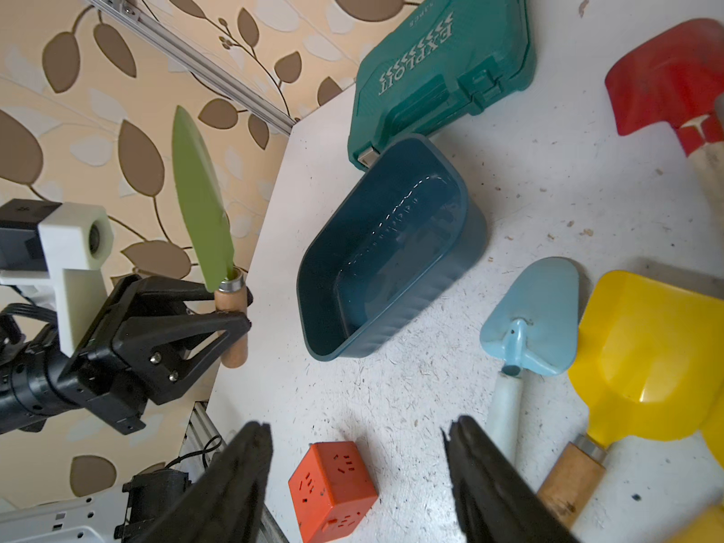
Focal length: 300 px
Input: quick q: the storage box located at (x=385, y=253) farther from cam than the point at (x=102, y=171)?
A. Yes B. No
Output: B
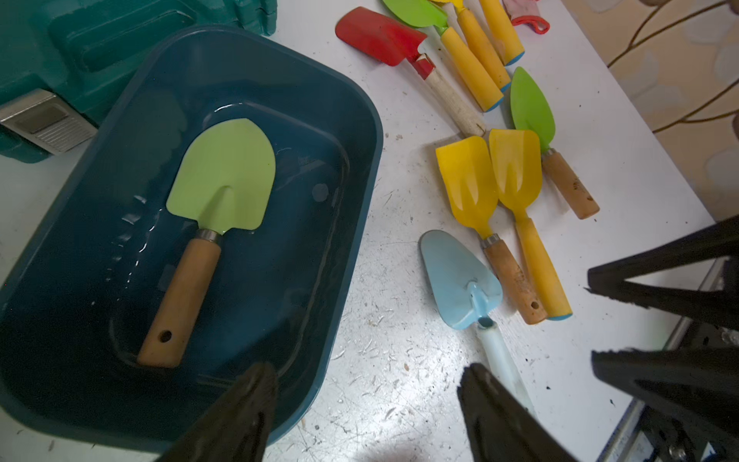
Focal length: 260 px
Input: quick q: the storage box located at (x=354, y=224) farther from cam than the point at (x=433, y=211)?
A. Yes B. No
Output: B
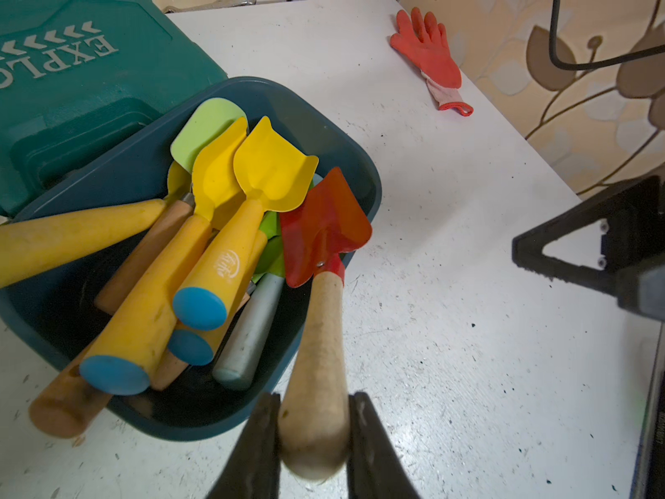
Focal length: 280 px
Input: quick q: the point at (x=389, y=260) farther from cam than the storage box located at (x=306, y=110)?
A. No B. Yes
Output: B
